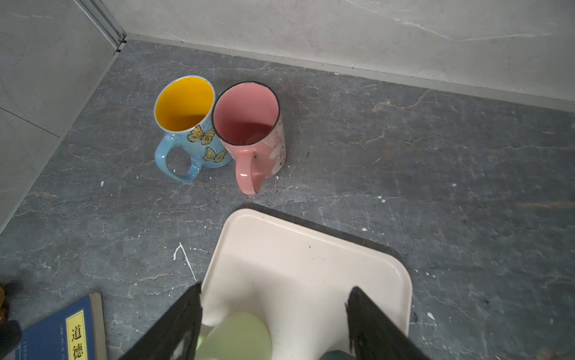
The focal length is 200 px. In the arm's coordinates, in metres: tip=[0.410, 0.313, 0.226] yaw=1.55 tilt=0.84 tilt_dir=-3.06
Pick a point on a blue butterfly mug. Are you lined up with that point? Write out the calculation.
Blue butterfly mug: at (186, 99)
Spot straight below the gripper: (293, 275)
Gap right in the picture ≈ -0.151 m
Gap up in the picture ≈ 0.226 m
Picture right, in the arm's axes = (cos(yaw), sin(yaw)) = (cos(1.55), sin(1.55)) = (0.021, 1.000)
Picture up, in the arm's axes = (-sin(yaw), cos(yaw)) = (-1.000, 0.021)
Move = gap right * picture right + gap up * picture up = -0.151 * (0.021, 1.000) + 0.226 * (-1.000, 0.021) = (-0.229, -0.146) m
Target = tip + move = (0.410, 0.313) + (-0.229, -0.146) = (0.181, 0.167) m
Length of the move = sqrt((-0.229)^2 + (-0.146)^2) = 0.272 m
Lined up (within 0.02 m)? 0.272 >= 0.02, so no
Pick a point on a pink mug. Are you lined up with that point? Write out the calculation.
Pink mug: at (246, 119)
Spot straight below the gripper: (293, 275)
Gap right in the picture ≈ -0.063 m
Gap up in the picture ≈ 0.201 m
Picture right, in the arm's axes = (cos(yaw), sin(yaw)) = (cos(1.55), sin(1.55)) = (0.021, 1.000)
Picture up, in the arm's axes = (-sin(yaw), cos(yaw)) = (-1.000, 0.021)
Move = gap right * picture right + gap up * picture up = -0.063 * (0.021, 1.000) + 0.201 * (-1.000, 0.021) = (-0.202, -0.059) m
Target = tip + move = (0.410, 0.313) + (-0.202, -0.059) = (0.208, 0.254) m
Length of the move = sqrt((-0.202)^2 + (-0.059)^2) = 0.210 m
Lined up (within 0.02 m)? 0.210 >= 0.02, so no
